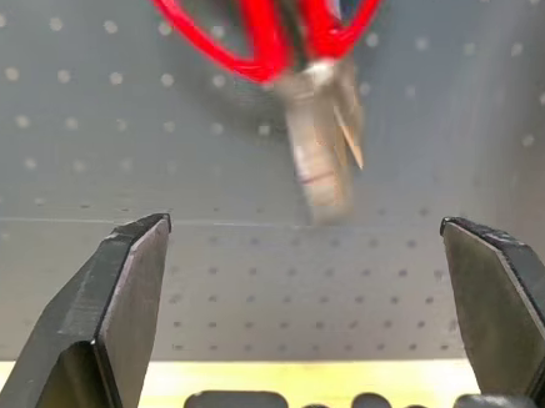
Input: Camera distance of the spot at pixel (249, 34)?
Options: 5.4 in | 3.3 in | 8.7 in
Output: 8.7 in
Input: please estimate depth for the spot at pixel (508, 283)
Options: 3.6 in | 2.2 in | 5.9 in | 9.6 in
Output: 3.6 in
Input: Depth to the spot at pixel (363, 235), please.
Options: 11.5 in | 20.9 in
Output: 11.5 in
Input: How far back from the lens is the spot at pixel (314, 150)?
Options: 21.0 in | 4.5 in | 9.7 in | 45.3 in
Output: 9.7 in
